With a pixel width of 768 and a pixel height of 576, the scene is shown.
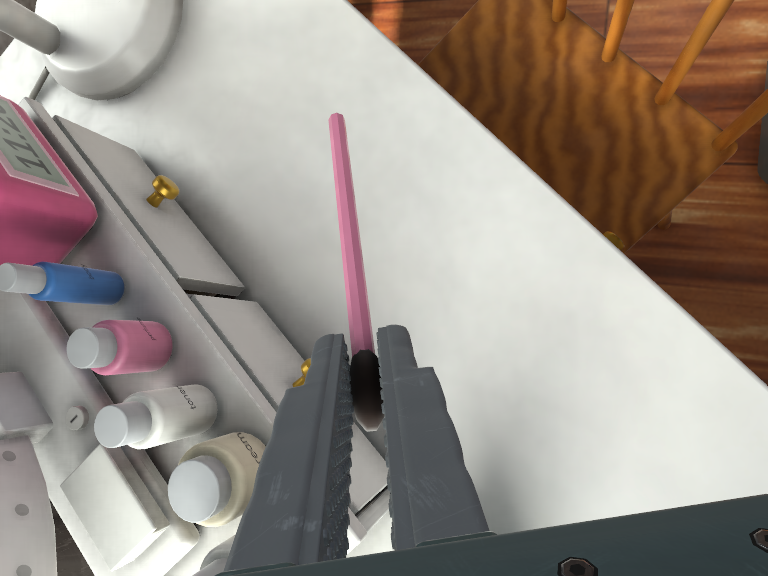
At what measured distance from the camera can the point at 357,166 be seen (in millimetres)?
456

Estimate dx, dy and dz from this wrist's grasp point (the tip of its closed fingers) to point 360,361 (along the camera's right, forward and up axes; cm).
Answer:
(-0.1, -0.9, 0.0)

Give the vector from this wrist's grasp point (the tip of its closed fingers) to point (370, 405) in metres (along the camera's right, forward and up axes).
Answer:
(0.002, -0.019, -0.014)

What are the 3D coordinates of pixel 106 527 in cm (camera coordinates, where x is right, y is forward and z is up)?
(-16.7, 32.5, -14.5)

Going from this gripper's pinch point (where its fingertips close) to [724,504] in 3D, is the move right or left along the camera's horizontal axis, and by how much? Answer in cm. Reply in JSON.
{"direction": "right", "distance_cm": 5.3}

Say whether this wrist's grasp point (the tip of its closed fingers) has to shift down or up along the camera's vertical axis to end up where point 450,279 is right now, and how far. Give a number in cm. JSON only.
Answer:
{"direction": "up", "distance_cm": 3.4}

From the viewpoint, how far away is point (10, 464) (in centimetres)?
32.9

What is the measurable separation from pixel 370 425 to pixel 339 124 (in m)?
0.167

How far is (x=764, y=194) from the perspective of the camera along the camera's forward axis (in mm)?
1038

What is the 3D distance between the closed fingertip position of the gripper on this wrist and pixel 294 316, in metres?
0.264

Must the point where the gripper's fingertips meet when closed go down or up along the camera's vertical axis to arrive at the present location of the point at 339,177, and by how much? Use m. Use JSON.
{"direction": "up", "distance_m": 0.081}

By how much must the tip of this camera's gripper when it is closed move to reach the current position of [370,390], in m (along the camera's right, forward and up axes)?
(0.002, -0.017, -0.009)

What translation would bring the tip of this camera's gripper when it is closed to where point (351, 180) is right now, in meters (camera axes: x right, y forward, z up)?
(-0.009, 0.055, 0.079)

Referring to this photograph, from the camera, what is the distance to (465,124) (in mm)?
431

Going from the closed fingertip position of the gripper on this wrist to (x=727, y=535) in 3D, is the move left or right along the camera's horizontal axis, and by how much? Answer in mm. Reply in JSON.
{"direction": "right", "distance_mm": 50}

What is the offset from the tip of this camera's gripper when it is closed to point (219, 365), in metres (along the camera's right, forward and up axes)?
(-0.101, 0.146, -0.023)

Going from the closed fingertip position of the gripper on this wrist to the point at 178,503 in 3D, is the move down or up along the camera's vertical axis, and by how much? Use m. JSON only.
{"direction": "down", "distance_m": 0.091}

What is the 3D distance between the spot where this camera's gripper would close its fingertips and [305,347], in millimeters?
257
